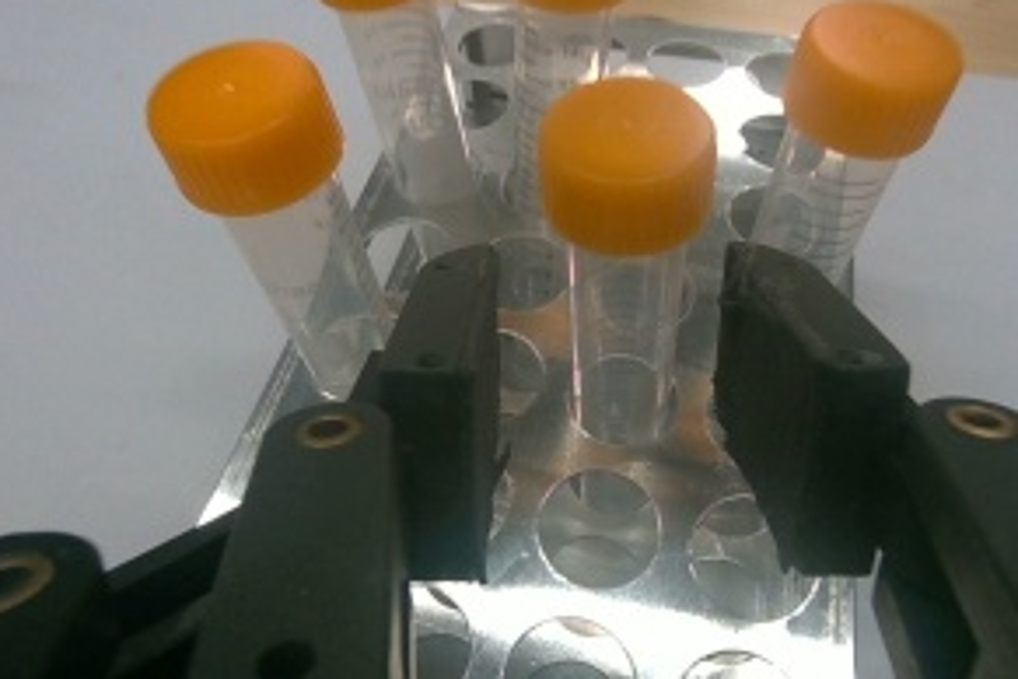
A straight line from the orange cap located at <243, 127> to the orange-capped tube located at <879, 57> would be 77 mm long.
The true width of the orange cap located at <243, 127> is 20 mm.
